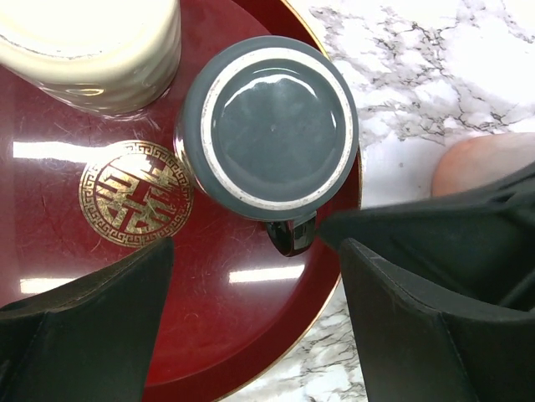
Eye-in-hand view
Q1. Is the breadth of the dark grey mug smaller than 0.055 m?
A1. no

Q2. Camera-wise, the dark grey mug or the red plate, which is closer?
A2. the dark grey mug

